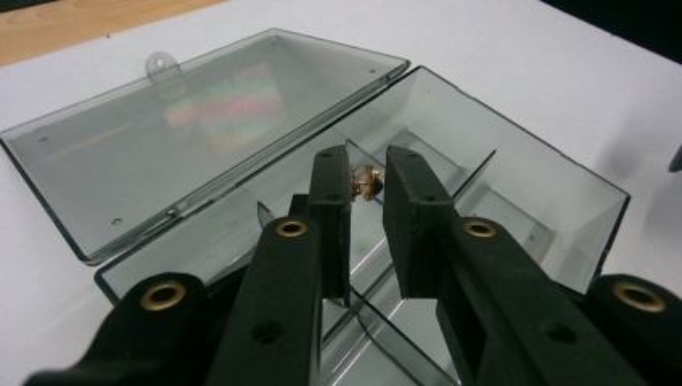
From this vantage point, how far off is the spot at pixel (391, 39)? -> 297mm
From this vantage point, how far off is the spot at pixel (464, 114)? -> 193mm
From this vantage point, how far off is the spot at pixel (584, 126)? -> 265mm
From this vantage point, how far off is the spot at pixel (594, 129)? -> 264mm
